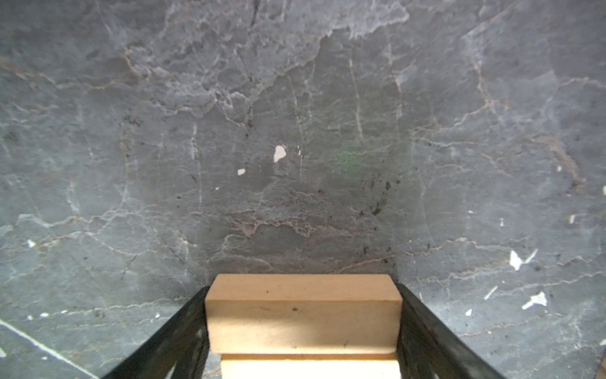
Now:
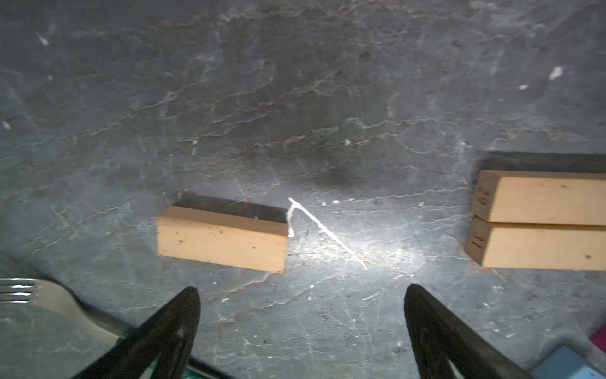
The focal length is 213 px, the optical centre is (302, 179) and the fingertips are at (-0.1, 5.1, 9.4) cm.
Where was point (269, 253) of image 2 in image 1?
out of view
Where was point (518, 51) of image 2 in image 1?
[218, 128]
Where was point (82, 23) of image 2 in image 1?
out of view
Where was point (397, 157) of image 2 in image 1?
[104, 261]
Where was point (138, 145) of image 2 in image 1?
out of view
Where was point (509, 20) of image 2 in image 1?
[191, 89]
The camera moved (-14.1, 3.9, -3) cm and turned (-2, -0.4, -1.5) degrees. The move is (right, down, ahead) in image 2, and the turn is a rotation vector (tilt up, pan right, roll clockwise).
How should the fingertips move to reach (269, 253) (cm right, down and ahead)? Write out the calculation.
Match in image 1: out of view, so can't triangulate
Depth by eye ≈ 12.5 cm
Right of the camera ≈ -2.0 cm
Down from the camera ≈ 4.1 cm
Offset = (right, down, depth) - fingertips = (-2.0, 4.1, 12.5) - (-0.1, 5.1, 9.4) = (-1.9, -1.0, 3.1) cm
Is that point where the fingertips would close? no
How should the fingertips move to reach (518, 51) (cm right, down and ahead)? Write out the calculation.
Match in image 1: (218, 128)
Lens distortion: small
Without the rotation = (218, 128) rotated by (2, 0.4, 1.5) degrees = (220, 118)
Parallax in x = 220 - 518 = -298 px
Pixels from centre = 220 - 302 = -82 px
Depth = (focal length · move right - pixels from centre · move ahead) / parallax = (213 · (-14.1) - (-82) · (-3)) / (-298) = (-3003.3 - 246) / (-298) = -3249.3 / (-298) = 10.9 cm
Right of the camera ≈ 11.1 cm
Down from the camera ≈ -6.1 cm
Offset = (right, down, depth) - fingertips = (11.1, -6.1, 10.9) - (-0.1, 5.1, 9.4) = (11.2, -11.2, 1.5) cm
Is that point where the fingertips would close? no
